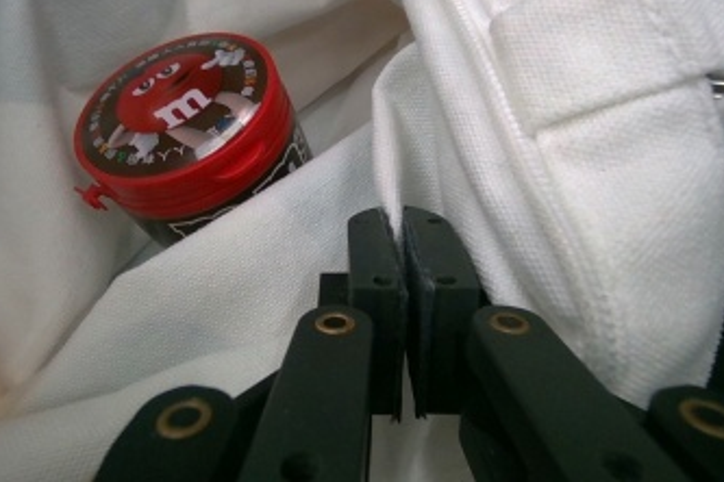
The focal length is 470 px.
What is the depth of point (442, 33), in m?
0.093
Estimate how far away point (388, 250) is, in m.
0.088
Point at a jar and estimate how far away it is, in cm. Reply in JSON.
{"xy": [190, 137], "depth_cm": 12.7}
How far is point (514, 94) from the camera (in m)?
0.087
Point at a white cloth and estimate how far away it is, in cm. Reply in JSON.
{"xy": [546, 135], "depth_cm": 8.5}
